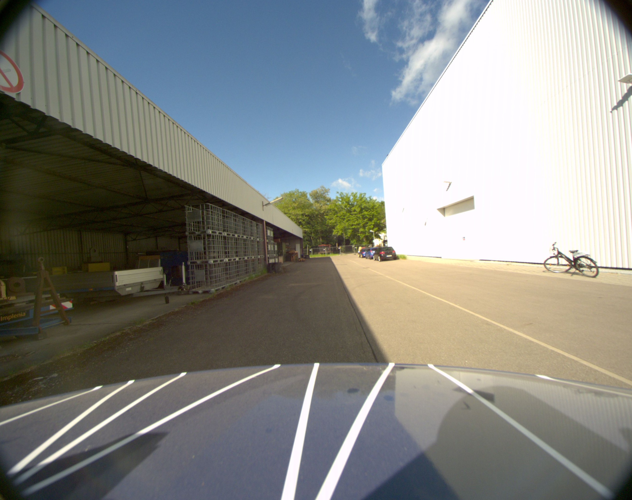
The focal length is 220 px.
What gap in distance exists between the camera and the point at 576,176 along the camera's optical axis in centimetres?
865

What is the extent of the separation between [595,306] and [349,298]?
225 inches

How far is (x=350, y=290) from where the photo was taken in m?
8.87

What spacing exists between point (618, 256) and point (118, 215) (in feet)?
74.0

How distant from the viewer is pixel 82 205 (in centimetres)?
1202

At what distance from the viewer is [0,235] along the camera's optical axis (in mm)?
12828

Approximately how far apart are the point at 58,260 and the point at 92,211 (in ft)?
20.7

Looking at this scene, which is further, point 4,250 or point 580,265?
point 4,250

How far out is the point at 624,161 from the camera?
7.23 metres

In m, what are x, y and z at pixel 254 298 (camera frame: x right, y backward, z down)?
(-2.35, -8.32, 1.72)

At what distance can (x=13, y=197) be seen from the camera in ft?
32.2

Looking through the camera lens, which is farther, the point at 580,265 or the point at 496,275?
the point at 496,275

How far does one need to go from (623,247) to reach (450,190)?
35.3ft

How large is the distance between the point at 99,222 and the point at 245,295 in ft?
47.7

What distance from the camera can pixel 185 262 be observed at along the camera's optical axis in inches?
359

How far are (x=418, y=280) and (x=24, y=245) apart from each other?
23241 mm

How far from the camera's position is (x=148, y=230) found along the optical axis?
69.3 ft

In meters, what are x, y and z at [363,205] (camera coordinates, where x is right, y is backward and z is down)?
(10.54, -50.77, -10.63)

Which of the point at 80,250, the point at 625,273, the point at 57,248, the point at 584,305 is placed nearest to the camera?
the point at 584,305

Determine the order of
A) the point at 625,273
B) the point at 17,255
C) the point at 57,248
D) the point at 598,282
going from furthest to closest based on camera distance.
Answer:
the point at 57,248 → the point at 17,255 → the point at 625,273 → the point at 598,282

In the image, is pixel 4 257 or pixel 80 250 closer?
pixel 4 257

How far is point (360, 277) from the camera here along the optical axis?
41.7 ft

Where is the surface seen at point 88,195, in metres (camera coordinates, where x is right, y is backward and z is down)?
(-11.23, -10.88, -2.80)
